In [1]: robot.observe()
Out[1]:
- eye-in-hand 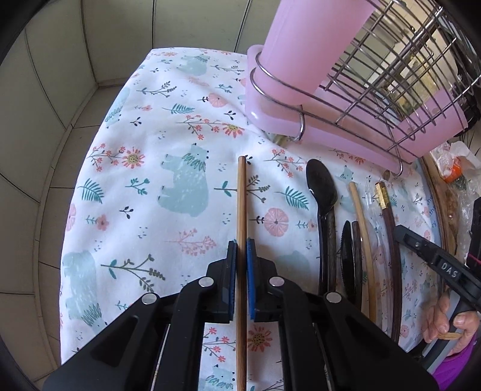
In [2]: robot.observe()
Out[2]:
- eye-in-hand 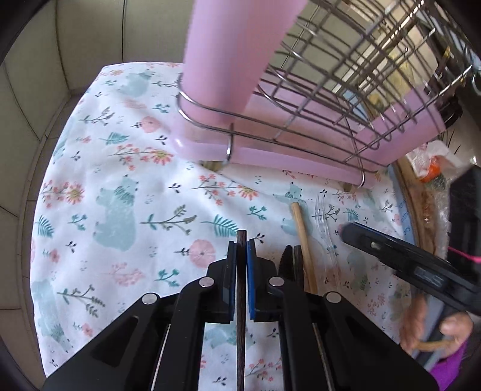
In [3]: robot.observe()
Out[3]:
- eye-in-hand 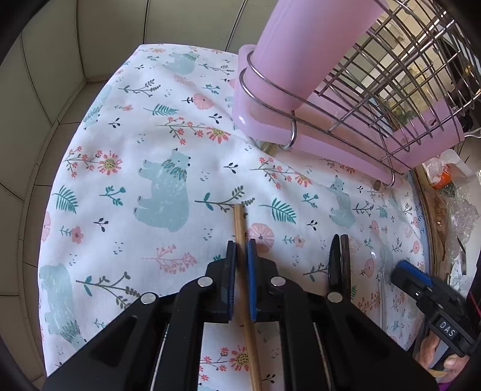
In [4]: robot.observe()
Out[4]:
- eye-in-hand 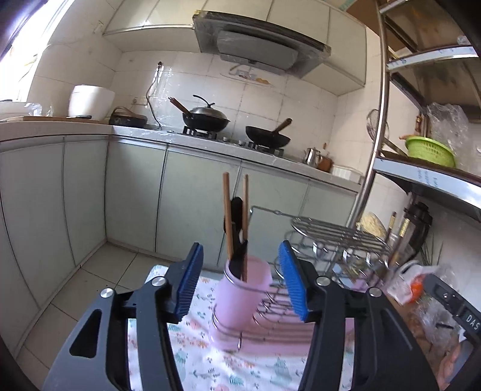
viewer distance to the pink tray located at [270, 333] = 9.6 in
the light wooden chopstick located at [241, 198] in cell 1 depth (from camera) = 5.4 in
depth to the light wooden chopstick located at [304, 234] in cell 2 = 6.3 in
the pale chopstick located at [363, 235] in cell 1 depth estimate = 5.8 in
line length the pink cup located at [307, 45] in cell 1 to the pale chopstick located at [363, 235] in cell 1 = 6.7 in
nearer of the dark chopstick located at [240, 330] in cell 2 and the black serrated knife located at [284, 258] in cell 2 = the dark chopstick
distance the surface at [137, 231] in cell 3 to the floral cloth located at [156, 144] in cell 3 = 2.7 in
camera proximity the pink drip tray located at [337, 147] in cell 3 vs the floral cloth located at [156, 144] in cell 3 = the floral cloth
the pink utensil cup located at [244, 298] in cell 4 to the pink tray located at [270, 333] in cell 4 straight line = 4.6 in
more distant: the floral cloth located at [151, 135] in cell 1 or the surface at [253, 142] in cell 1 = the surface at [253, 142] in cell 1
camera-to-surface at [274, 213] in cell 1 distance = 5.7 in
